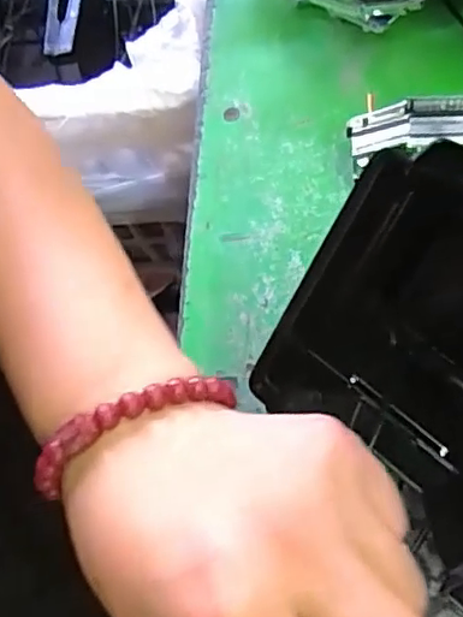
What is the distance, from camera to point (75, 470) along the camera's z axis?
218mm

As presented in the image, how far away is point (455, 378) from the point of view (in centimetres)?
29.6

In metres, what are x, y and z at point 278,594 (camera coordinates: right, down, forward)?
(0.012, 0.067, 0.168)

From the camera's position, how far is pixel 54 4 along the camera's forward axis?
1.992 ft

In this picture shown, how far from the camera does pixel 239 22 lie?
15.85 inches

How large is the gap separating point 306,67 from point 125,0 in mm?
363

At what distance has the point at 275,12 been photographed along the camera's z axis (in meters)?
0.398

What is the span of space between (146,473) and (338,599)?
6.6cm

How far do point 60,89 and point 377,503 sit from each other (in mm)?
356

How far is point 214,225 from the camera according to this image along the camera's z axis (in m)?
0.357

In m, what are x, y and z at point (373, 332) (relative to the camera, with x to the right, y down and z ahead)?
(0.064, 0.010, 0.298)

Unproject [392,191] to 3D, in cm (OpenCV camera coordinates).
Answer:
(5.8, -4.2, 23.5)

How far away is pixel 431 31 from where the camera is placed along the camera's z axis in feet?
1.239

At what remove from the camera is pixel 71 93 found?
44.8cm

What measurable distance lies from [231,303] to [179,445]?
0.454 feet

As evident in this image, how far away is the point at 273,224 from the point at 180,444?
167 millimetres

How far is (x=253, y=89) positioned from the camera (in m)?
0.386
